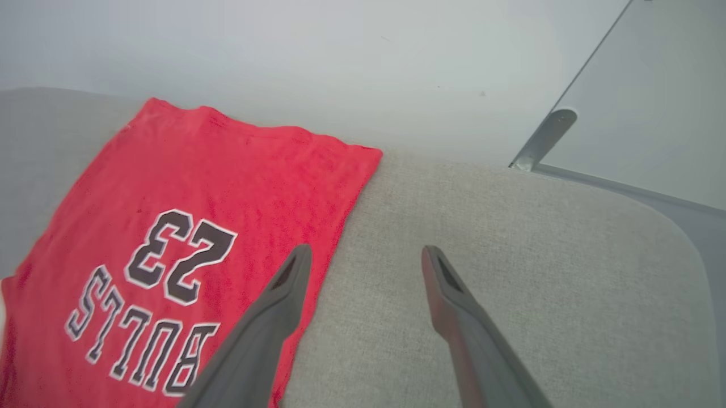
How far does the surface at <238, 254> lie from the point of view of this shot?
27.2 centimeters

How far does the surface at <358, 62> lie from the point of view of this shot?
40.5 centimeters

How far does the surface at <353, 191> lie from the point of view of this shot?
29.6 centimeters

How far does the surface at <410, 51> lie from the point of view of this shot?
37.1 centimeters

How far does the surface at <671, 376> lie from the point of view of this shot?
22.7 centimeters

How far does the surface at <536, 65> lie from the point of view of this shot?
34.4 centimeters

